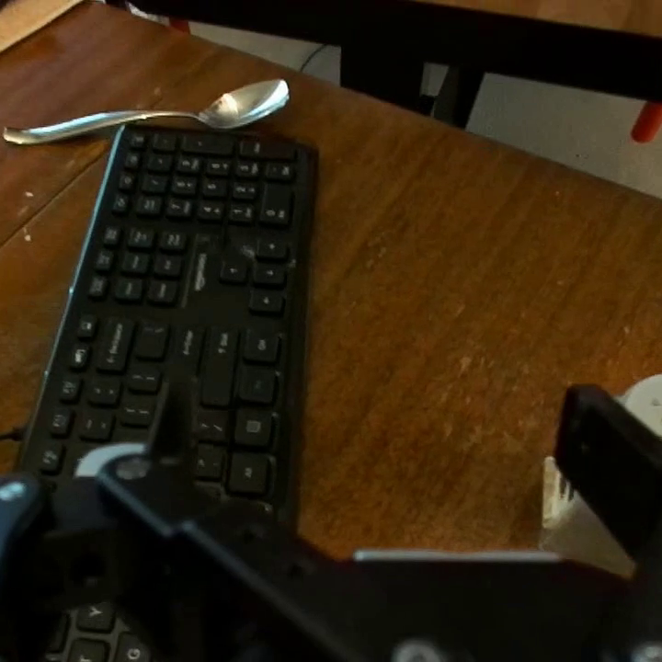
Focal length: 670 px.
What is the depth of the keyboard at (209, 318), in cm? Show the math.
Physical size ≈ 13.3 cm
Edge pixels: (70, 296), (305, 334)
Size in the image = √((305 − 70)² + (334 − 296)²) = 238 px
Distance from the camera = focal length × physical size / size in the image = 670 × 13.3 / 238 = 37.4 cm
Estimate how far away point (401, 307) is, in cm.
38.6
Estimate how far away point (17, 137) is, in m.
0.484
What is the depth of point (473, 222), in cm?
41.7
